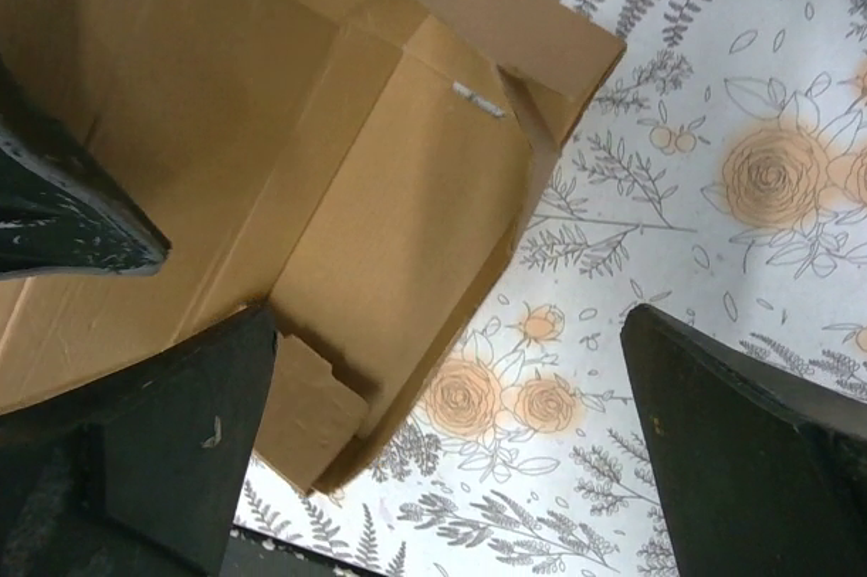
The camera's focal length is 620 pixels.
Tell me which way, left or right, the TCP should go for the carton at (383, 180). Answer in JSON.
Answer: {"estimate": "left"}
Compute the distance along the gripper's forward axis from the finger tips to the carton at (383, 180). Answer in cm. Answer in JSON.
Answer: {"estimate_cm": 13.5}
